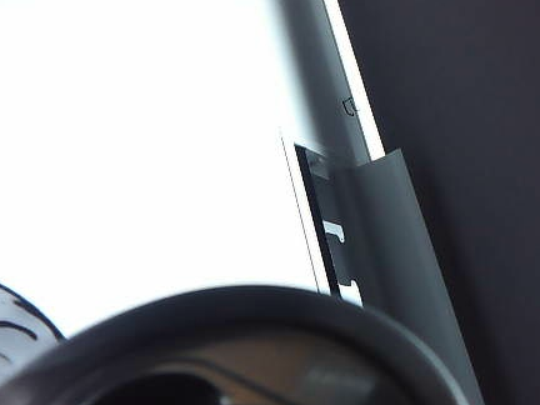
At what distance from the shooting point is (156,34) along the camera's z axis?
402 mm

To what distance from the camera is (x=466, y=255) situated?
0.47 meters

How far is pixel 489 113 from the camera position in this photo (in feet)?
1.58

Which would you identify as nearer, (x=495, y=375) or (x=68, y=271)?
(x=68, y=271)

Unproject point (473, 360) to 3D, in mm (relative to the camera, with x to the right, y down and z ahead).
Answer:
(161, 125, 433)

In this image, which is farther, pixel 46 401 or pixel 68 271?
pixel 68 271

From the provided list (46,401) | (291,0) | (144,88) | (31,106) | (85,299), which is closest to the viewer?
(46,401)

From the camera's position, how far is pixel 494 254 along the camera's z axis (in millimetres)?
453

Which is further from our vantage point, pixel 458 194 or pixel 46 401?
pixel 458 194

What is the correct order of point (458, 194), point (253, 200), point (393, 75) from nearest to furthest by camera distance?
point (253, 200) < point (458, 194) < point (393, 75)

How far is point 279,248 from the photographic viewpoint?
40.0 cm

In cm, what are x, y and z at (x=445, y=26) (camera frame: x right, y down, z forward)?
(16.5, -16.5, 53.3)

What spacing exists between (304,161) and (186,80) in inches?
4.86

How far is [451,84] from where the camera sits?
515mm

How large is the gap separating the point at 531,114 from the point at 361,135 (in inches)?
7.30

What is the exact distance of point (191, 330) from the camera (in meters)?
0.07

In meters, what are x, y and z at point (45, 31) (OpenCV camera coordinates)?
(-0.120, -0.091, 0.326)

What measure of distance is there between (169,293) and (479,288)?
0.895 feet

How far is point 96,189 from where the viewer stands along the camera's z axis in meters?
0.30

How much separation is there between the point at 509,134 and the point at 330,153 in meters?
0.16

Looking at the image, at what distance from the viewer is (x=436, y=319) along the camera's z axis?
17.60 inches

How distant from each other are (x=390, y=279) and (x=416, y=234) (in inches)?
1.78

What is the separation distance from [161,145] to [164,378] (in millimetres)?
295
